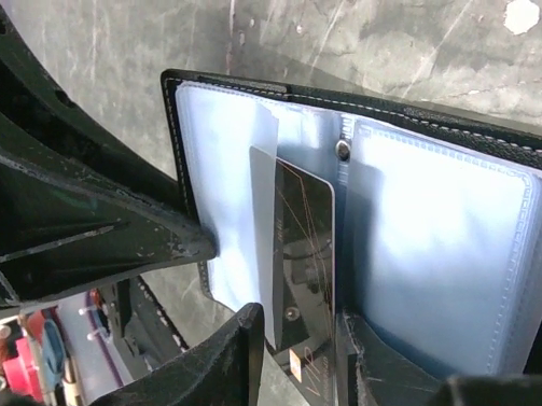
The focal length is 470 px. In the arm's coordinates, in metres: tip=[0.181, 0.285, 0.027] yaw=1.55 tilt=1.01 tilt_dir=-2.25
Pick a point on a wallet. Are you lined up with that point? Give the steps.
Wallet: pixel (485, 210)
Where the gripper would land, going straight down: (307, 312)
Offset right in the image ≈ 0.056 m
Offset up in the image ≈ 0.042 m
Image right, in the arm's axes = (cos(yaw), sin(yaw)) = (cos(1.55), sin(1.55)) = (0.021, 1.000)
Image up, in the arm's axes = (-sin(yaw), cos(yaw)) = (-1.000, 0.021)
Move = offset right · image right + offset up · image up = 0.056 · (0.021, 1.000) + 0.042 · (-1.000, 0.021) = (-0.041, 0.057) m
Target = tip + move = (0.181, 0.285) + (-0.041, 0.057) = (0.140, 0.342) m
Distance to move = √((-0.041)² + 0.057²) = 0.070 m
Lined up (within 0.02 m)? 0.070 ≥ 0.02, so no
